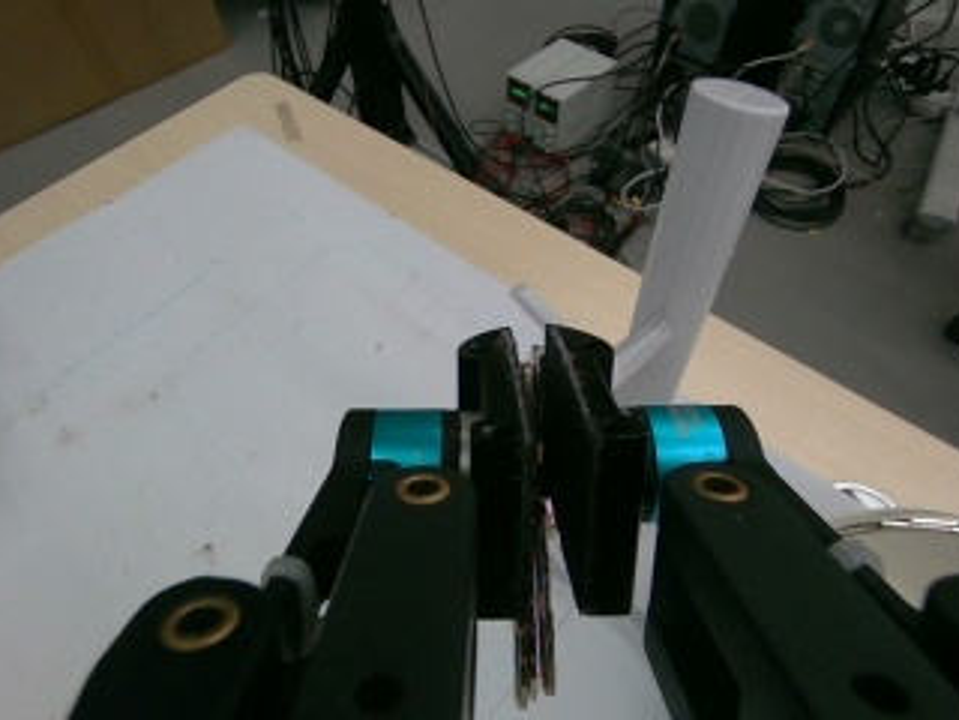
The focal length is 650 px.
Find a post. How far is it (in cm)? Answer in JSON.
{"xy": [708, 211], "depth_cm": 15.1}
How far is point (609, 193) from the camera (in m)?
1.46
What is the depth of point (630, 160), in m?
1.53
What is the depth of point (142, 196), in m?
0.53
